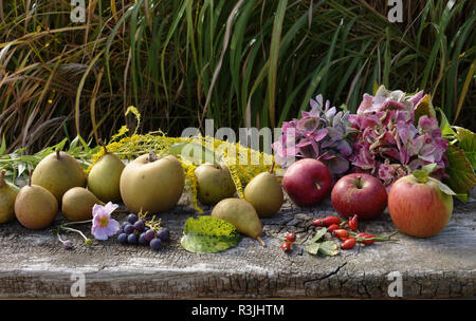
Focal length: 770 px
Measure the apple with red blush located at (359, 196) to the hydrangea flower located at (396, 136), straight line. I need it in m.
0.104

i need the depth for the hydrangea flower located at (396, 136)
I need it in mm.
999

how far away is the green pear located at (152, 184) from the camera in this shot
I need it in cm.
96.3

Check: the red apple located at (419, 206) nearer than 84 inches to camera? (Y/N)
Y

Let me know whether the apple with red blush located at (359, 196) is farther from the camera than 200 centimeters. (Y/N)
N

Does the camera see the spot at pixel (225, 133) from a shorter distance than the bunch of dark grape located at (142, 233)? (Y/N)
N

